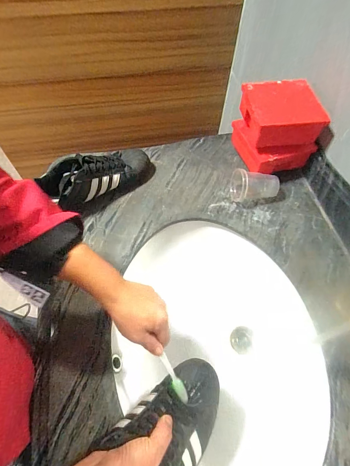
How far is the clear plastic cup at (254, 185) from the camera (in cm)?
56.5
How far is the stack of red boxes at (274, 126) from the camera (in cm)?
58.7
